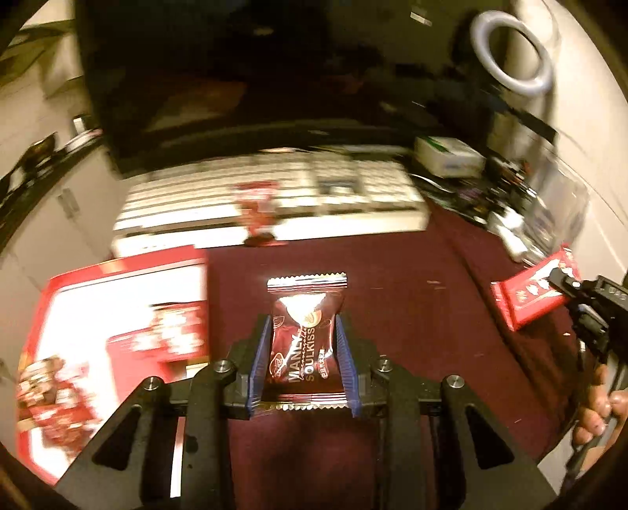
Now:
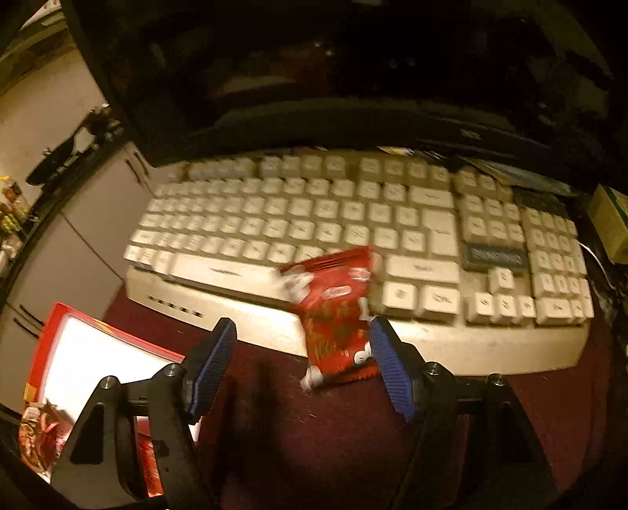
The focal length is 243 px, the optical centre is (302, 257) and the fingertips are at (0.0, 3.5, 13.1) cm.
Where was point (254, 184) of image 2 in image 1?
[198, 175]
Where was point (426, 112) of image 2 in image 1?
[293, 125]
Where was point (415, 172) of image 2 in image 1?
[288, 156]
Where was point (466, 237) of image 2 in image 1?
[316, 178]
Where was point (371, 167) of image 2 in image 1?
[264, 158]
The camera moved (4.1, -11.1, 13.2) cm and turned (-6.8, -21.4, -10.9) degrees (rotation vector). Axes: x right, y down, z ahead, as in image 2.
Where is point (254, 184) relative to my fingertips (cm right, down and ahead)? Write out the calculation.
Same point in image 1: (198, 175)
Lens distortion: too large to triangulate
Estimated depth ≈ 19.0 cm
Right of the camera ≈ -3.9 cm
Down from the camera ≈ -6.0 cm
Offset = (right, down, depth) - fingertips = (-3.9, -6.0, 19.0) - (0.0, 3.5, 13.1) = (-3.9, -9.5, 5.9) cm
Between the fingers? no
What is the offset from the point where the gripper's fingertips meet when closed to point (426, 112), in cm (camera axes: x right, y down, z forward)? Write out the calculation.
Same point in image 1: (293, 125)
Lens distortion: too large to triangulate
Estimated depth ≈ 14.3 cm
Right of the camera ≈ 9.5 cm
Down from the camera ≈ -11.1 cm
Offset = (right, down, depth) - fingertips = (9.5, -11.1, 14.3) - (0.0, 3.5, 13.1) = (9.5, -14.6, 1.2) cm
Between the fingers? no
